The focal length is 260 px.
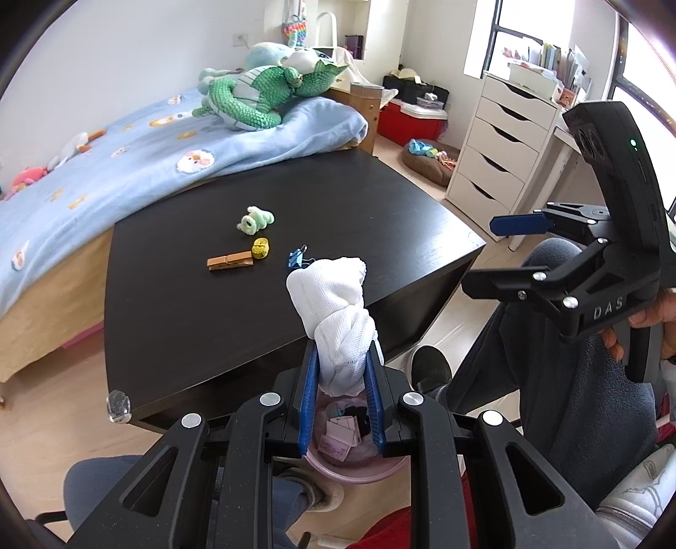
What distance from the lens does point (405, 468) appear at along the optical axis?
489mm

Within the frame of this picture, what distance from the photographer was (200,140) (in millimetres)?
536

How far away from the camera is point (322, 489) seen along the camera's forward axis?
0.388 m

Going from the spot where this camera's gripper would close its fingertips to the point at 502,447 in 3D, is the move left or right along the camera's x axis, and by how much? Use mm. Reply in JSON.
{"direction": "right", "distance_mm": 45}

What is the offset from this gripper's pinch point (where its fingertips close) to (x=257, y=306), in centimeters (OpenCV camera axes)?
(-9.6, -1.1, 15.7)

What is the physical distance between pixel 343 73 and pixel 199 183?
127.6 cm

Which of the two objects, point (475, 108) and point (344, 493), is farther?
point (475, 108)

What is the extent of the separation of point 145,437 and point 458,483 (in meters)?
0.770

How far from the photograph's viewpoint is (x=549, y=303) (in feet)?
0.288

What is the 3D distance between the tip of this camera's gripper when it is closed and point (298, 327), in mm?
152

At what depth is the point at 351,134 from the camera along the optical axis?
53.4cm

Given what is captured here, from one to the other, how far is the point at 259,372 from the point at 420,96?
5.877ft

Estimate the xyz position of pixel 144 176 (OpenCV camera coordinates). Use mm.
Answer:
(-415, -232, 396)

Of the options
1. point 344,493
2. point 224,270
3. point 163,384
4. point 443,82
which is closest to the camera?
point 163,384

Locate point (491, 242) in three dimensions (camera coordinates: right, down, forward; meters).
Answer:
(0.691, -0.202, 1.041)

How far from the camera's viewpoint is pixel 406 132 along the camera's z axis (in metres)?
1.463

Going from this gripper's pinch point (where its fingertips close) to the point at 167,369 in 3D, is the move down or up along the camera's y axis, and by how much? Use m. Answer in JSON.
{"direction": "down", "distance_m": 0.056}

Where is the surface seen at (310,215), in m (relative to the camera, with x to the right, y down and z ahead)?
(-0.048, -0.111, 0.396)

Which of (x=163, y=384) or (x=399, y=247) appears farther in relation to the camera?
(x=399, y=247)

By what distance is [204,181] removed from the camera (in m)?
0.449

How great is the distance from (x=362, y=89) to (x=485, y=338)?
1.929 ft

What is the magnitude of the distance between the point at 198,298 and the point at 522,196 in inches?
44.26

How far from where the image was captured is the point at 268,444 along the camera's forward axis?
0.065 metres

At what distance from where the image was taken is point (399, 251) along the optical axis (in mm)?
362

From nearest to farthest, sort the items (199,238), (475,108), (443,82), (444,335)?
1. (199,238)
2. (444,335)
3. (475,108)
4. (443,82)

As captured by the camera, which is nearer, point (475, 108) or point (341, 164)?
point (341, 164)

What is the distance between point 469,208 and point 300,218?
1.012 metres
